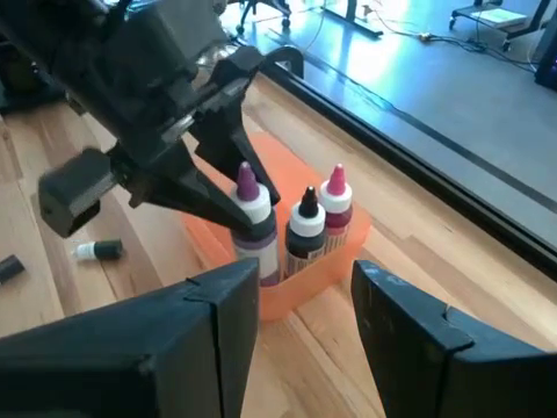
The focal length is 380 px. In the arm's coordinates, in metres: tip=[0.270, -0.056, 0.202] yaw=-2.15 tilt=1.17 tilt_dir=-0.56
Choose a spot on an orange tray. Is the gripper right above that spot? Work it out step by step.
Orange tray: at (347, 249)
Where the gripper would land: below the picture
Gap right in the picture: about 0.043 m
Gap up in the picture: about 0.149 m
Picture right, in the arm's axes = (cos(yaw), sin(yaw)) = (cos(-2.15), sin(-2.15)) = (-0.547, -0.837)
Picture up, in the arm's axes = (-sin(yaw), cos(yaw)) = (0.837, -0.547)
Move = gap right * picture right + gap up * picture up = 0.043 * (-0.547, -0.837) + 0.149 * (0.837, -0.547) = (0.101, -0.117) m
New position = tip + move = (0.270, -0.056) + (0.101, -0.117) = (0.371, -0.173) m
Length of the move = sqrt(0.101^2 + (-0.117)^2) = 0.155 m
Lined up (within 0.02 m)? 0.155 >= 0.02, so no
